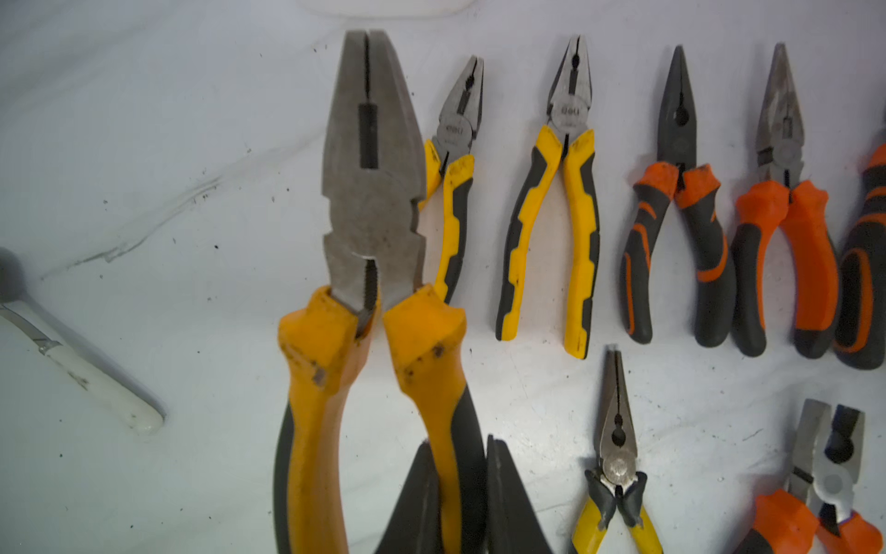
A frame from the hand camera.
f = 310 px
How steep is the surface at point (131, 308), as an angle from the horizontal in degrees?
0 deg
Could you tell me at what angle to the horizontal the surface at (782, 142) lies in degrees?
2 deg
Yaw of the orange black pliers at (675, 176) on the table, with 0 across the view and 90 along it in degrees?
86 deg
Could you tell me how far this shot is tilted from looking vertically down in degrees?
6 deg
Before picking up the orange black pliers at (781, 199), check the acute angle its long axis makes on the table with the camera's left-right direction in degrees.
88 deg
